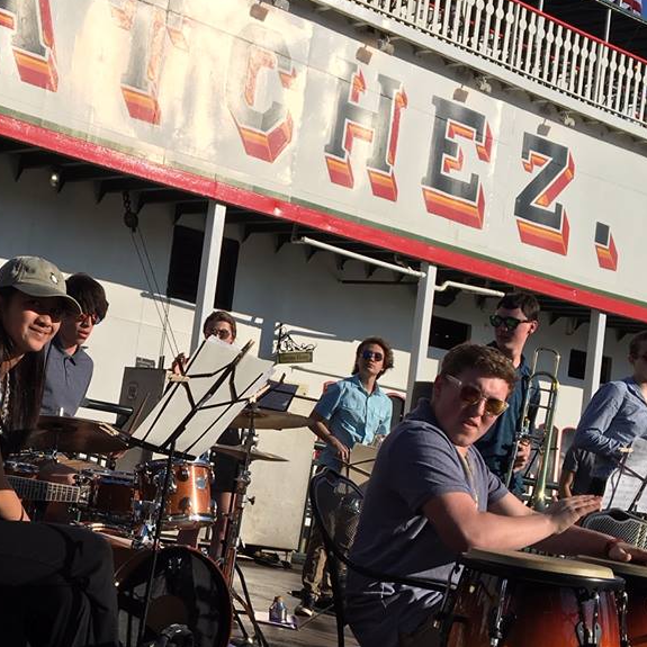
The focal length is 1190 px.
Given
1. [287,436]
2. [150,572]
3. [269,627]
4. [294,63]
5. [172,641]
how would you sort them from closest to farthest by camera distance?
[172,641]
[150,572]
[269,627]
[287,436]
[294,63]

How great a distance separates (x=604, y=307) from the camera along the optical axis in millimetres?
19104

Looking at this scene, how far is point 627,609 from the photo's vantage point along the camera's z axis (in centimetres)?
384

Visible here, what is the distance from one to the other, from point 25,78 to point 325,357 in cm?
640

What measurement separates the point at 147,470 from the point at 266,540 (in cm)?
663

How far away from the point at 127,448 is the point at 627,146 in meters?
15.5

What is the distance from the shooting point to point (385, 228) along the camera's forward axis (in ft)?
53.8

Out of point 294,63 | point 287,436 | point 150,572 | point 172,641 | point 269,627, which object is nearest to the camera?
point 172,641

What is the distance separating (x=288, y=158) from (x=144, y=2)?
106 inches

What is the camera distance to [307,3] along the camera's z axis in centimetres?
1568

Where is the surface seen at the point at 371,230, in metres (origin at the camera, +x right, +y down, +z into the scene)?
(0.65, -1.26, 16.24)

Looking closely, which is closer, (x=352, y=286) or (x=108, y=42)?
(x=108, y=42)

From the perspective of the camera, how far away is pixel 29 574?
3.77 m

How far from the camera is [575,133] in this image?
18741 mm

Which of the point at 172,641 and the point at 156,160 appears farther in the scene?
the point at 156,160

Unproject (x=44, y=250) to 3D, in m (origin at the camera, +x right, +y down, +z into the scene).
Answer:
(-3.45, -0.90, 14.76)

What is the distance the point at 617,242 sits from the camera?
63.6 ft

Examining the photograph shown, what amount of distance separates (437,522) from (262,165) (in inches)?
467

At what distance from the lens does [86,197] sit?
1518cm

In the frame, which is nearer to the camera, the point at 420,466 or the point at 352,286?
the point at 420,466

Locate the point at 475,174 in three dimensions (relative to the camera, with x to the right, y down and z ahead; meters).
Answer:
(2.21, -2.16, 17.51)

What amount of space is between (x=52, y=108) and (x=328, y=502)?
9623 mm

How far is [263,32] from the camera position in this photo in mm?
15303
